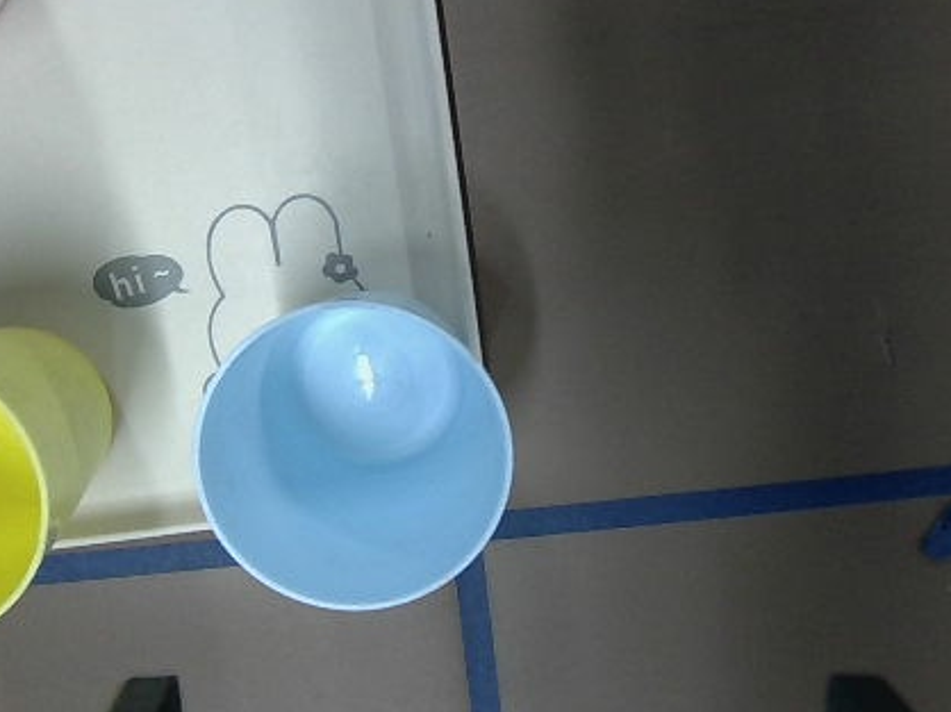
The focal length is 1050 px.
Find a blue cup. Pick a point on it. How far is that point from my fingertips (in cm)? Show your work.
Where the fingertips would meet: pixel (512, 699), depth ~ 16.0 cm
Blue cup: pixel (351, 451), depth ~ 33.6 cm
Forward = object depth - fingertip depth = 33.6 - 16.0 = 17.6 cm
Right of the fingertips ~ -3.8 cm
Down from the fingertips ~ -1.6 cm
Total distance = sqrt(forward**2 + right**2 + down**2) = sqrt(17.6**2 + (-3.8)**2 + (-1.6)**2) = 18.1 cm
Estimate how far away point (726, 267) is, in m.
0.33
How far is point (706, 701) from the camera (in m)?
0.36
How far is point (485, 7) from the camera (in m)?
0.32
